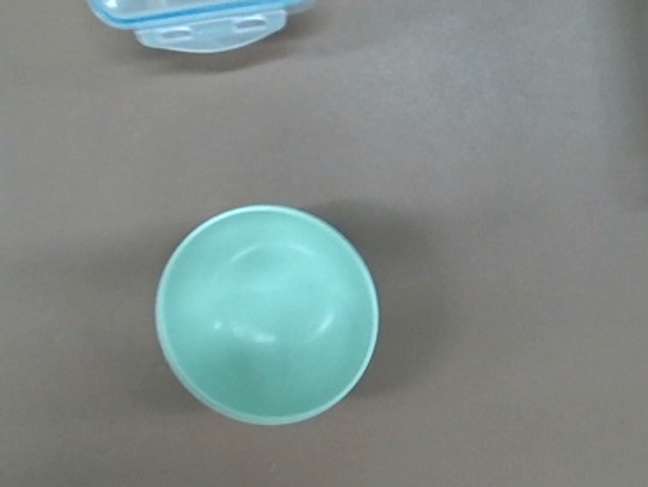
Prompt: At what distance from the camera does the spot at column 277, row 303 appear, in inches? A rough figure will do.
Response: 17 in.

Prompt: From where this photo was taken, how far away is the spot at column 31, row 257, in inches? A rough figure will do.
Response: 18 in.

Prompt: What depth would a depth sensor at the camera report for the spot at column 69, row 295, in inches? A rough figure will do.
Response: 18 in.

